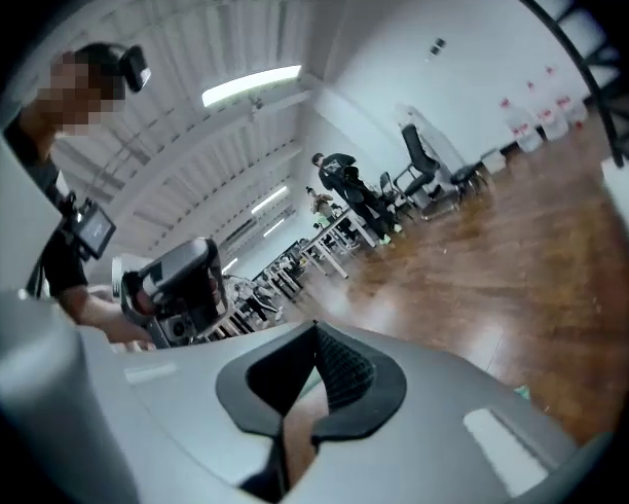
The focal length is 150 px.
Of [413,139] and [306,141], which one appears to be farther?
[306,141]

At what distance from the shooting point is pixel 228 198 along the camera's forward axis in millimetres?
2956

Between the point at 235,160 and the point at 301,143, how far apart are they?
1593 mm

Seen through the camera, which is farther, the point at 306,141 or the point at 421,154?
the point at 306,141

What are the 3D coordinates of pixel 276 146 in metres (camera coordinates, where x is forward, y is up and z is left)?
(3.096, 2.417, 0.871)

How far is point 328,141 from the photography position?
2692 mm

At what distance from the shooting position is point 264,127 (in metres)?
2.333

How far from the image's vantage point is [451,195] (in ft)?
4.668

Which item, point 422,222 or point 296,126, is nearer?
point 422,222

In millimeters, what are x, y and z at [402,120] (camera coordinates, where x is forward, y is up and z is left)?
(1359, 1568, -1052)

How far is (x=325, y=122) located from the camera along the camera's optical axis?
2390 millimetres

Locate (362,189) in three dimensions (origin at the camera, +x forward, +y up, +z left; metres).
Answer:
(1.881, 0.809, -0.622)

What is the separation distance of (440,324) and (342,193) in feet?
5.886

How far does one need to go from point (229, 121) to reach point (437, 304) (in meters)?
2.776

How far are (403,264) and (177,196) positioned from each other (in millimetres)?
3537

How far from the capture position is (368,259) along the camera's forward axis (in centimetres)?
211.0

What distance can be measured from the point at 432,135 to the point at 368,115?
928 mm

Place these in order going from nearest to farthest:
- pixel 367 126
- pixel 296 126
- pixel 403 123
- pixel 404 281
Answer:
pixel 404 281
pixel 403 123
pixel 367 126
pixel 296 126

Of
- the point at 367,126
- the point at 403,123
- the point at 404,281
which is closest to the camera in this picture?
the point at 404,281

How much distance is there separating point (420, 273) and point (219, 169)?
11.235 feet

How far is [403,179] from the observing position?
2.066 meters

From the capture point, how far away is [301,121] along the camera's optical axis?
2693 millimetres

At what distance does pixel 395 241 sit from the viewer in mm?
1867
